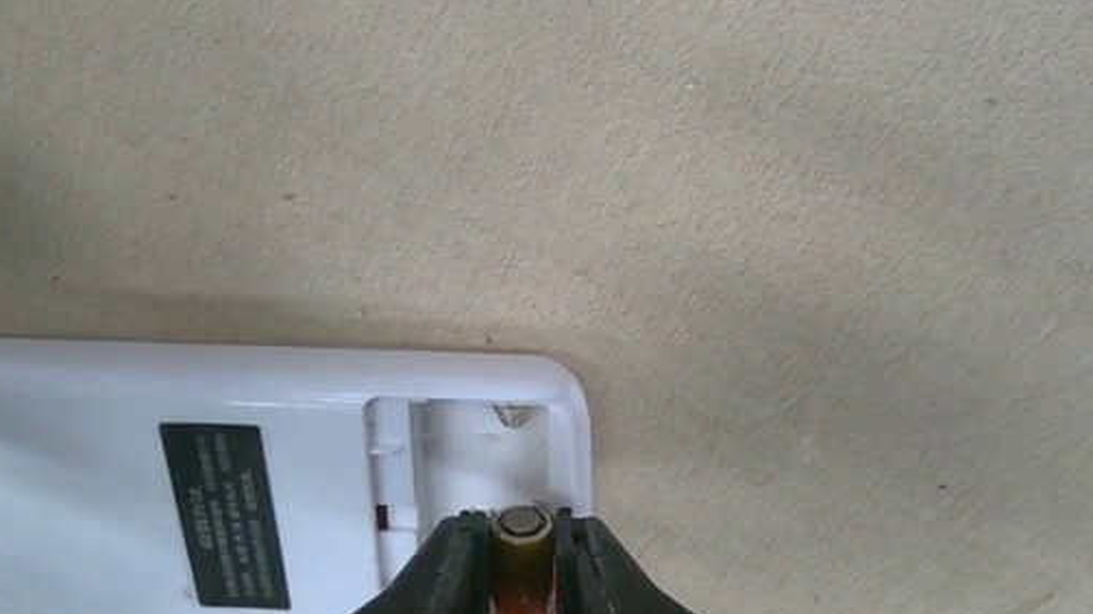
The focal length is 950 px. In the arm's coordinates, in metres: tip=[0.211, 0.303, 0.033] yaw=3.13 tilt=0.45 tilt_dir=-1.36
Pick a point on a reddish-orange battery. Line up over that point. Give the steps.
Reddish-orange battery: at (521, 525)
Spot straight below the gripper: (531, 490)
Offset right in the image ≈ 0.001 m
Offset up in the image ≈ 0.006 m (as if seen from straight overhead; perspective puts the point's pixel below the landing spot)
Image right, in the arm's axes = (cos(yaw), sin(yaw)) = (cos(3.13), sin(3.13)) = (-1.000, 0.012)
Image up, in the arm's axes = (-sin(yaw), cos(yaw)) = (-0.012, -1.000)
Move = offset right × image right + offset up × image up = 0.001 × (-1.000, 0.012) + 0.006 × (-0.012, -1.000) = (-0.001, -0.006) m
Goal = tip + move = (0.211, 0.303) + (-0.001, -0.006) = (0.210, 0.297) m
Length of the move = √((-0.001)² + (-0.006)²) = 0.006 m
Lined up to begin with (within 0.02 m)? 0.006 < 0.02, so yes
